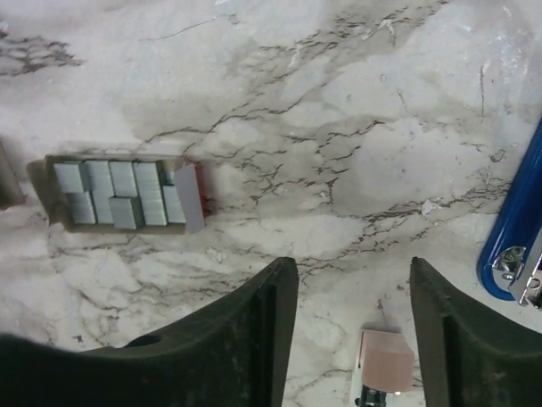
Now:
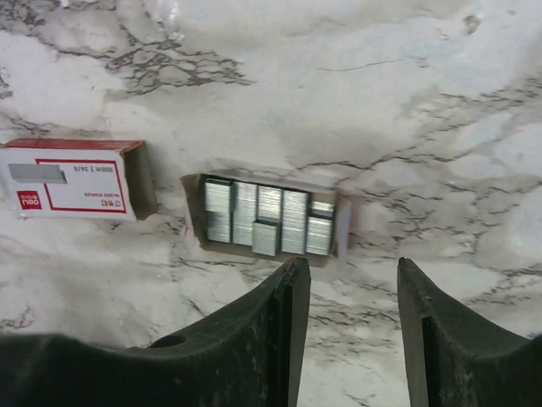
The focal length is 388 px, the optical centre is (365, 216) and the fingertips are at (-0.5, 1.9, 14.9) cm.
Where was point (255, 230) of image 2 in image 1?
[112, 206]
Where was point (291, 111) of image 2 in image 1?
[126, 84]
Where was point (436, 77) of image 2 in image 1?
[250, 31]
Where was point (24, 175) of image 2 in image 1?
out of view
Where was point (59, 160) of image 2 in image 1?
out of view
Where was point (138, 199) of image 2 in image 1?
out of view
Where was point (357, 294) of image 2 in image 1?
[233, 261]
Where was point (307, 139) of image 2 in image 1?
[146, 110]
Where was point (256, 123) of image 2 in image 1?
[96, 101]
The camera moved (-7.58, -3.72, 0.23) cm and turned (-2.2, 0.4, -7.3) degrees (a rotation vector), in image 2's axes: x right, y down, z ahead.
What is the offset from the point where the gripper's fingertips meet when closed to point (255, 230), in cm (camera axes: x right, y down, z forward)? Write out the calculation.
Match in image 1: (112, 206)
Lens distortion: small
Without the rotation = (112, 206) rotated by (2.2, -0.4, 7.3) degrees = (112, 159)
Disparity in x = 112 − 255 = -143 px
Pixels from centre = 112 − 365 = -253 px
Depth = (focal length × move right − pixels from centre × move ahead) / disparity = (388 × (-7.58) − (-253) × 0.23) / (-143) = (-2941.04 − (-58.19)) / (-143) = -2882.85 / (-143) = 20.2 cm
Right of the camera = (x − centre x) × depth / focal length = (255 − 365) × 20.2 / 388 = -5.7 cm
Down from the camera = (y − centre y) × depth / focal length = (230 − 216) × 20.2 / 388 = 0.7 cm
From the fingertips = (right, down, depth) − fingertips = (-5.7, 0.7, 20.2) − (-0.5, 1.9, 14.9) = (-5.2, -1.2, 5.3) cm
Is that point where the fingertips would close? no
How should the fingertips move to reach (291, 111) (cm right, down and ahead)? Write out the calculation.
Match in image 1: (126, 84)
Lens distortion: small
Without the rotation = (126, 84) rotated by (2.2, -0.4, 7.3) degrees = (139, 36)
Disparity in x = 139 − 291 = -152 px
Pixels from centre = 139 − 365 = -226 px
Depth = (focal length × move right − pixels from centre × move ahead) / disparity = (388 × (-7.58) − (-226) × 0.23) / (-152) = (-2941.04 − (-51.98)) / (-152) = -2889.06 / (-152) = 19.0 cm
Right of the camera = (x − centre x) × depth / focal length = (291 − 365) × 19.0 / 388 = -3.6 cm
Down from the camera = (y − centre y) × depth / focal length = (111 − 216) × 19.0 / 388 = -5.1 cm
From the fingertips = (right, down, depth) − fingertips = (-3.6, -5.1, 19.0) − (-0.5, 1.9, 14.9) = (-3.1, -7.0, 4.1) cm
Is that point where the fingertips would close? no
